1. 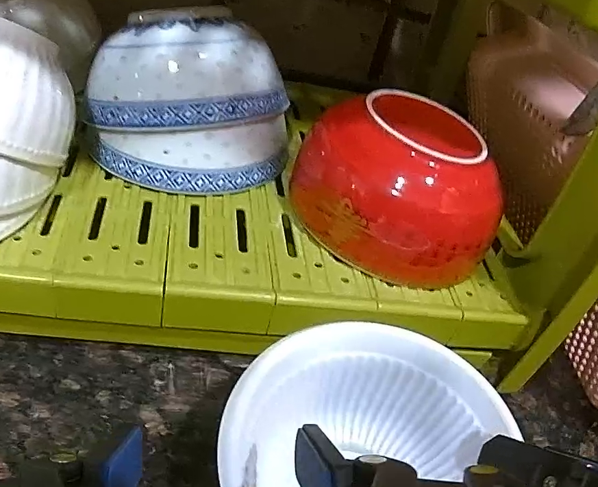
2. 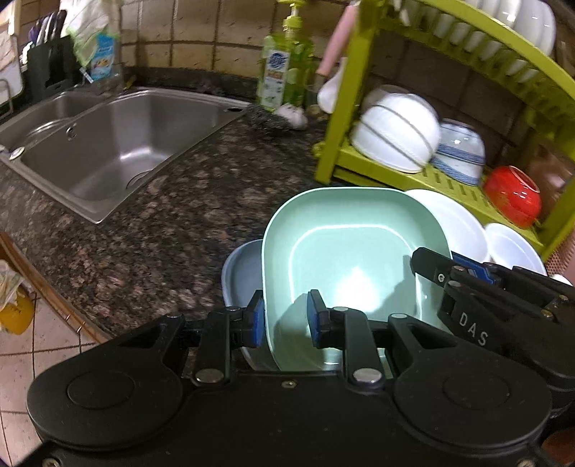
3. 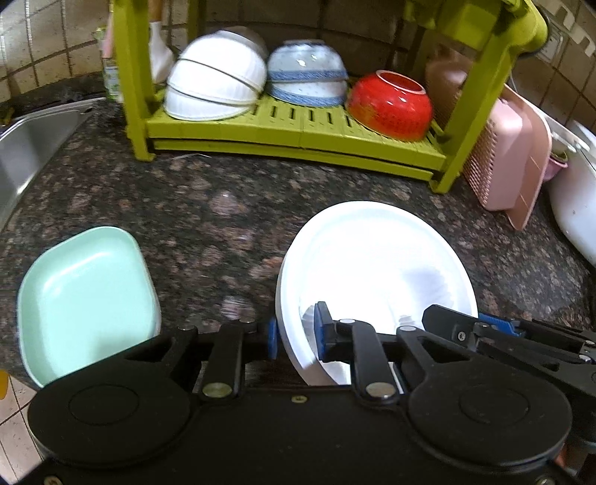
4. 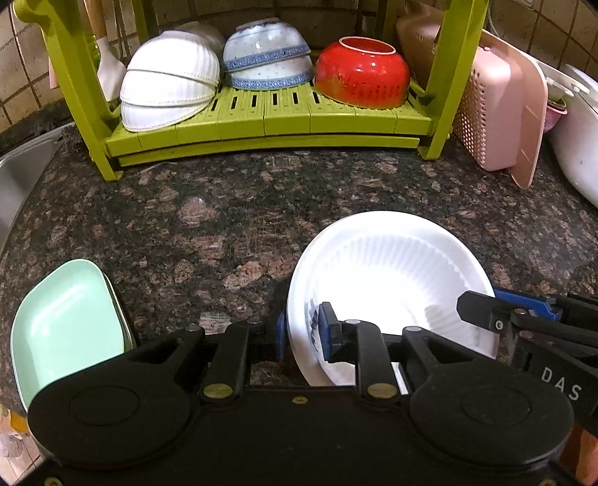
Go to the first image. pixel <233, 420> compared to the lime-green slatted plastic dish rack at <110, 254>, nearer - Pixel <233, 420>
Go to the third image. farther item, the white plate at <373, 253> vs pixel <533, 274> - Pixel <533, 274>
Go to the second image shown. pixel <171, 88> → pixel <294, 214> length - 0.680m
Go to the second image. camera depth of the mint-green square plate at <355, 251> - 0.189m
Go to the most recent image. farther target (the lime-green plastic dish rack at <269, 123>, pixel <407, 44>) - Pixel <407, 44>
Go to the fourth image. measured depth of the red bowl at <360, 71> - 0.259m
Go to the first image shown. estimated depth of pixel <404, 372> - 0.223m
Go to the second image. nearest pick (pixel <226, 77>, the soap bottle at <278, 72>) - The soap bottle at <278, 72>
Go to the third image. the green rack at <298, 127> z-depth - 0.310m
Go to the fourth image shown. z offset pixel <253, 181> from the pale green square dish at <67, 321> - 0.109m
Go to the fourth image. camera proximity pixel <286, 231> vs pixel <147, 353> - Pixel <147, 353>
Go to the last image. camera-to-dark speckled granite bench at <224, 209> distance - 0.269m
